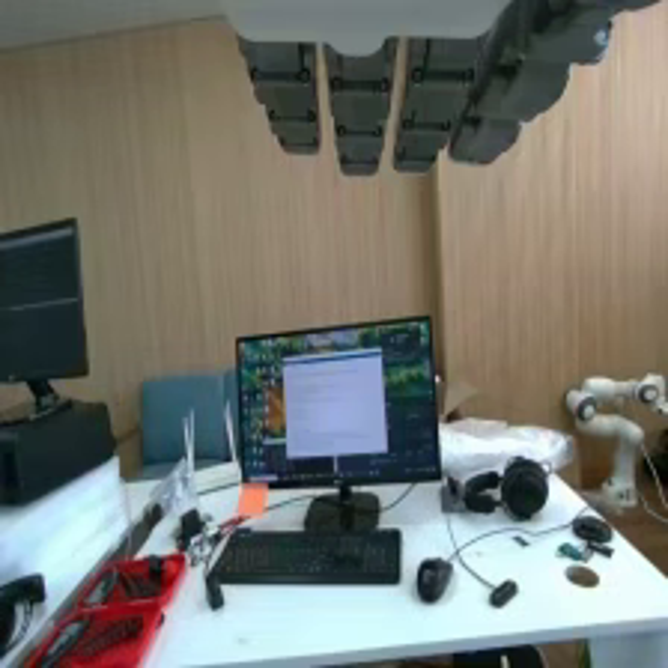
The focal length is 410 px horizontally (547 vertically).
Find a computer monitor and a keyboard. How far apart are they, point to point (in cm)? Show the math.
Computer monitor: at (344, 407), depth ≈ 108.8 cm
Keyboard: at (249, 559), depth ≈ 96.6 cm
Gap across the image ≈ 34.3 cm
Depth gap = 108.8 - 96.6 = 12.2 cm
Straight-line distance = √(gap across the image² + depth gap²) = √(34.3² + 12.2²) = 36.4 cm
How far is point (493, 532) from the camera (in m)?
0.98
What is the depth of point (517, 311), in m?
2.55
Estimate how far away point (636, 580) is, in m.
0.80
